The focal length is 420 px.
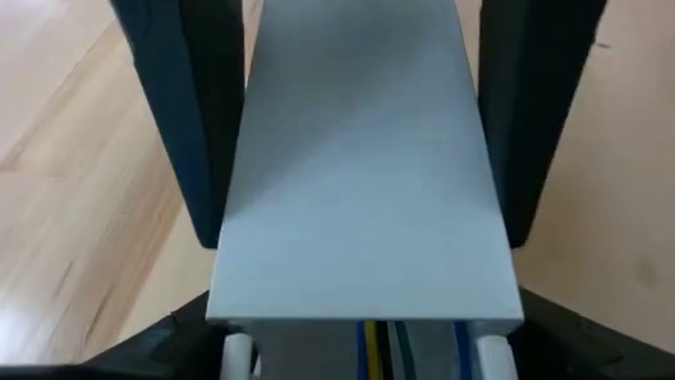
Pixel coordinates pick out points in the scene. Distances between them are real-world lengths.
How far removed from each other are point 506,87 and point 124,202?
0.153m

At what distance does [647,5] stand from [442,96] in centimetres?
16.9

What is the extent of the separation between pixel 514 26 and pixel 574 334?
0.180ft

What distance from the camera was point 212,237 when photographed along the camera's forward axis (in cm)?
8.5

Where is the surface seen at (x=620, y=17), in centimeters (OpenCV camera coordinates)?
(12.8, -7.8, 19.5)

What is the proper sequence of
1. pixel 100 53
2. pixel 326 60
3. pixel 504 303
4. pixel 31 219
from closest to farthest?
pixel 504 303
pixel 326 60
pixel 31 219
pixel 100 53

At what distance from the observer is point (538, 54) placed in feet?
0.251

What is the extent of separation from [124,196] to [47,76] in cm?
11.2

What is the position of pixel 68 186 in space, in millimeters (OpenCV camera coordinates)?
(-120, -2, 179)

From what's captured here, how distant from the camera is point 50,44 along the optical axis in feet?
0.802

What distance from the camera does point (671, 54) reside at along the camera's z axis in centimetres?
17.9

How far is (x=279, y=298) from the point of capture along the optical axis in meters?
0.071

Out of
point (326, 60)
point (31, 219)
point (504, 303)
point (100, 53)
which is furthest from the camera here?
point (100, 53)

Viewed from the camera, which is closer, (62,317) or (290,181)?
(290,181)

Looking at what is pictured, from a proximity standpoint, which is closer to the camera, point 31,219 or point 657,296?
point 657,296

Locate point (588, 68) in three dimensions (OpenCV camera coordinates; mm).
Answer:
(106, -51, 179)

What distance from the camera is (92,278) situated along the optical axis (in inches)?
5.96

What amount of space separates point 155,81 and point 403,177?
5.1 cm

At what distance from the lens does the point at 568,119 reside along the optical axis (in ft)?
0.544

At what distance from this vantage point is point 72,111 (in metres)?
0.207

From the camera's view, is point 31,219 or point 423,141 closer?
point 423,141

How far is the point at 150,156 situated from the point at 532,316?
0.165 metres

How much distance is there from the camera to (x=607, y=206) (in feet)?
0.470
